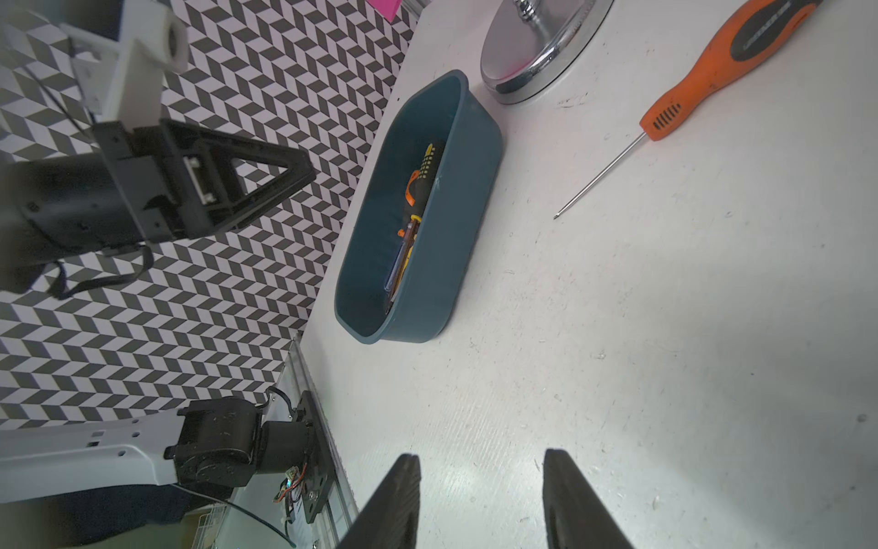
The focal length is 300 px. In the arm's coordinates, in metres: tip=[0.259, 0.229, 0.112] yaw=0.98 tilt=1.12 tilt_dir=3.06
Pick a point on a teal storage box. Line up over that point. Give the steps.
Teal storage box: pixel (443, 115)
Spot straight below the gripper: (462, 460)
Offset right in the image ≈ -0.098 m
Offset up in the image ≈ 0.302 m
Image right, in the arm's axes = (cos(yaw), sin(yaw)) = (cos(0.98), sin(0.98)) = (0.557, 0.830)
Image up, in the arm's axes = (-sin(yaw), cos(yaw)) = (-0.830, 0.557)
Move = offset right * image right + offset up * image up = -0.098 * (0.557, 0.830) + 0.302 * (-0.830, 0.557) = (-0.305, 0.087) m
Goal = tip + move = (0.259, 0.229) + (-0.305, 0.087) = (-0.046, 0.316) m
Distance to move = sqrt((-0.305)^2 + 0.087^2) = 0.317 m
Lined up to begin with (within 0.02 m)? 0.317 >= 0.02, so no
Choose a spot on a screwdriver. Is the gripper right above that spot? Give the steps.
Screwdriver: pixel (763, 24)
Spot straight below the gripper: (462, 460)
Offset right in the image ≈ 0.118 m
Offset up in the image ≈ 0.169 m
Image right, in the arm's axes = (cos(yaw), sin(yaw)) = (cos(0.98), sin(0.98)) = (0.557, 0.830)
Image up, in the arm's axes = (-sin(yaw), cos(yaw)) = (-0.830, 0.557)
Move = offset right * image right + offset up * image up = 0.118 * (0.557, 0.830) + 0.169 * (-0.830, 0.557) = (-0.075, 0.192) m
Goal = tip + move = (0.259, 0.229) + (-0.075, 0.192) = (0.184, 0.421) m
Distance to move = sqrt((-0.075)^2 + 0.192^2) = 0.206 m
Lined up (within 0.02 m)? 0.206 >= 0.02, so no
